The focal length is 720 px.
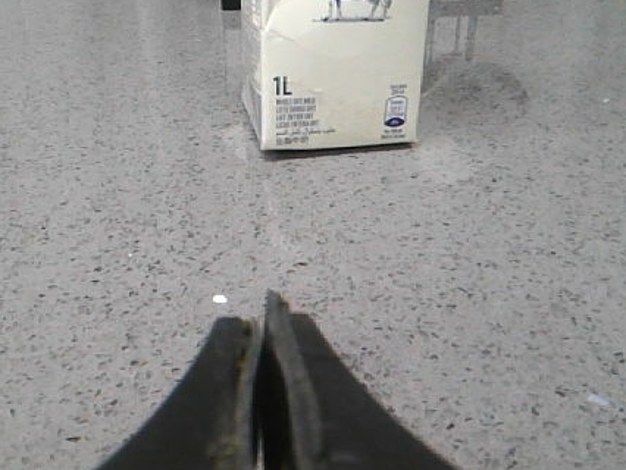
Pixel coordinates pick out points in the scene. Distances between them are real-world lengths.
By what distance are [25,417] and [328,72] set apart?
0.185m

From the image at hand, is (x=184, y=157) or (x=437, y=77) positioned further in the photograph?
(x=437, y=77)

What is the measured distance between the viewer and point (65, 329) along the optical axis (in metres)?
0.221

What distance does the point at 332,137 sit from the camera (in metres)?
0.324

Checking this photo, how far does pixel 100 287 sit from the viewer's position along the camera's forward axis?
0.240 metres

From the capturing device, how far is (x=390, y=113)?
0.324 meters

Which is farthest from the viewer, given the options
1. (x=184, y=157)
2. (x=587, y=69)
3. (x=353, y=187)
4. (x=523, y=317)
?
(x=587, y=69)

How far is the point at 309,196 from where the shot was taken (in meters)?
0.297

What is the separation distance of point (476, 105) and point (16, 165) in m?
0.231

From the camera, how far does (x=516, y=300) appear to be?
0.237m

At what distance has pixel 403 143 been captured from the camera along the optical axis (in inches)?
13.45

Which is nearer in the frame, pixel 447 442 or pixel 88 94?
pixel 447 442

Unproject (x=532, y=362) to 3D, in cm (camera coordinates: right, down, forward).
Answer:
(6.2, 3.6, 21.3)

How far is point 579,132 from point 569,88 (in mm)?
62

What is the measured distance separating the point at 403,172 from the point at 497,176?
3.9 cm

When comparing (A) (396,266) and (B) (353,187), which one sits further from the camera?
(B) (353,187)

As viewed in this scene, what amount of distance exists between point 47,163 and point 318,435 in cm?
27.7

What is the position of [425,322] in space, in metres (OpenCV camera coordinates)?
(0.034, 0.027, 0.227)

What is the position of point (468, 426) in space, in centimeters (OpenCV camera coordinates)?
(3.9, 4.8, 19.1)

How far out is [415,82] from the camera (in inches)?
12.50

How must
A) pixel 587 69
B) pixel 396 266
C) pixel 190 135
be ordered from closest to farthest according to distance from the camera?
pixel 396 266 → pixel 190 135 → pixel 587 69

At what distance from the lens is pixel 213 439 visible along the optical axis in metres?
0.076

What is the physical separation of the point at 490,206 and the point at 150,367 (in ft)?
0.495
